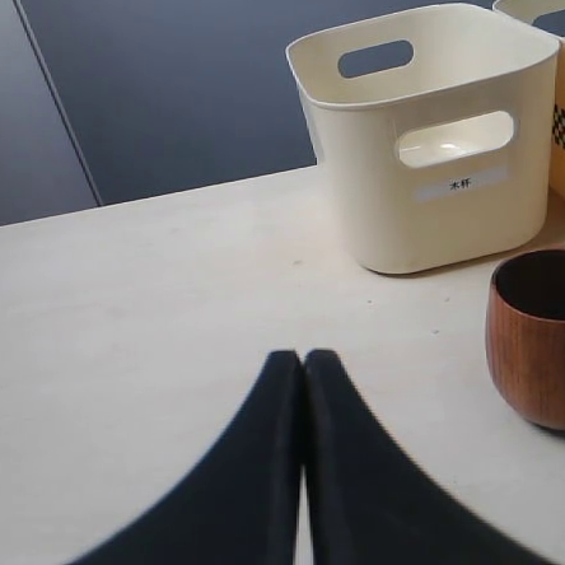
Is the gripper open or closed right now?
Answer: Closed, or very nearly so.
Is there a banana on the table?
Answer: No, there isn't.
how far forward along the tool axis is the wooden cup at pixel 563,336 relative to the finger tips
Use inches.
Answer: 6.6 inches
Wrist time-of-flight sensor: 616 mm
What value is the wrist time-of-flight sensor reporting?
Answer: The wrist time-of-flight sensor is reporting 616 mm.
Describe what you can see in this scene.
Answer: A pale tabletop stands against a dark grey background, with a cream plastic bin with handle holes and a small white label towards the back. A brown wooden cup is at the right edge, and part of another cream container and something orange with a black checked pattern show at the upper right. The dark fingers of a gripper reach in from the bottom.
